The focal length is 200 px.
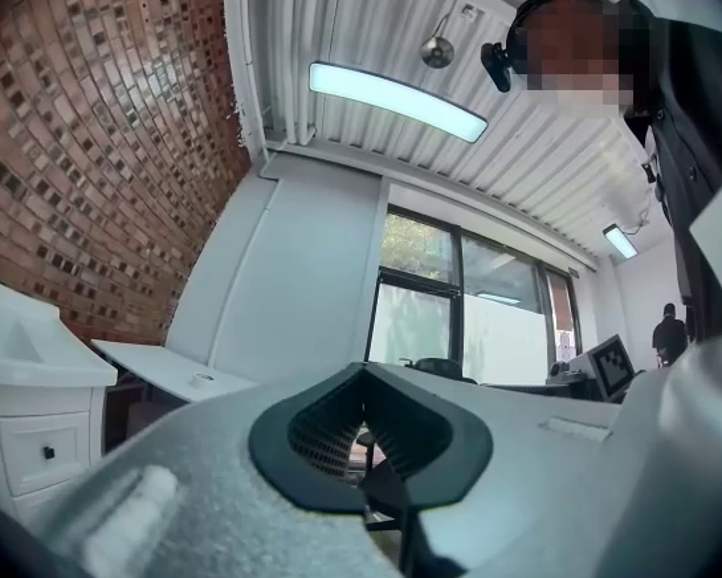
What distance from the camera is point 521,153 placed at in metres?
1.40

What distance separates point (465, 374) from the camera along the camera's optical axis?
1.80 metres

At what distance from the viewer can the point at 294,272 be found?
55.10 inches

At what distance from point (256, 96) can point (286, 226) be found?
1.04 m

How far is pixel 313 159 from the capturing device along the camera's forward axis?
5.723ft

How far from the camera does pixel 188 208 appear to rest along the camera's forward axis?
100.8 cm

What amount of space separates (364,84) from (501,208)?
77.95 inches

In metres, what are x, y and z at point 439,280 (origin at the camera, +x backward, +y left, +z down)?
(-1.984, -0.802, -0.080)

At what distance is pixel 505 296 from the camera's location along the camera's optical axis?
2.17 meters

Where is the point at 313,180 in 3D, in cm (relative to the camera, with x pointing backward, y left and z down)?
(-166.3, 44.3, -99.3)

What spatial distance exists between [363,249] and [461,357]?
4.345ft

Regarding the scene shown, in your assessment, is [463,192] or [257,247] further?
[463,192]

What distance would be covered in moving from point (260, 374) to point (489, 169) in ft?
8.98

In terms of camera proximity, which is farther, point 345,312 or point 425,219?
point 425,219

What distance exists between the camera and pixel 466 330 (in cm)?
192.7

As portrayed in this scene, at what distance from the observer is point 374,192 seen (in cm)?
176.2

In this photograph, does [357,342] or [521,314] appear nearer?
[357,342]

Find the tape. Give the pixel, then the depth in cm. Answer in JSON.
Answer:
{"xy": [203, 381], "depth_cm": 69.7}
